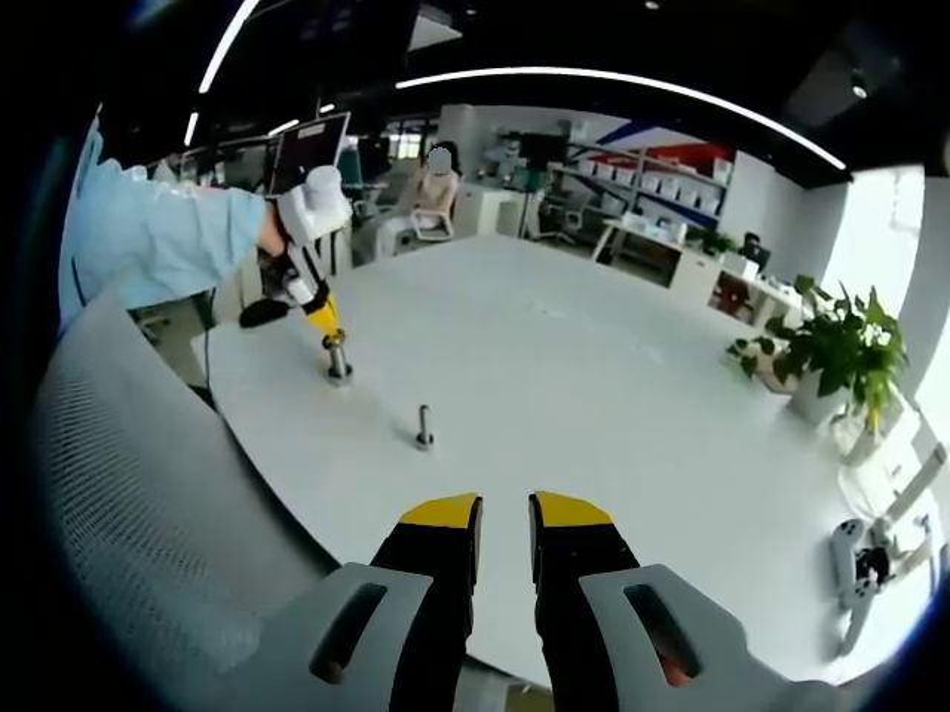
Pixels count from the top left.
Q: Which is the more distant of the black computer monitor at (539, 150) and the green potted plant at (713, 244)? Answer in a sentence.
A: Of the black computer monitor at (539, 150) and the green potted plant at (713, 244), the camera is farther from the black computer monitor.
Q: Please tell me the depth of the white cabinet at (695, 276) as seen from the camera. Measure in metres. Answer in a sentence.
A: Relative to the camera, the white cabinet at (695, 276) sits at a depth of 2.37 metres.
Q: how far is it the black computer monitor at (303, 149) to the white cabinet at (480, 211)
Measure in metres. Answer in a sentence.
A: The white cabinet at (480, 211) lies at a distance from the black computer monitor at (303, 149) of about 3.04 metres.
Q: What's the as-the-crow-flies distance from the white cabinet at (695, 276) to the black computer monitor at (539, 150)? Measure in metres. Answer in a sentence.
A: The direct distance between the white cabinet at (695, 276) and the black computer monitor at (539, 150) works out to 2.67 metres.
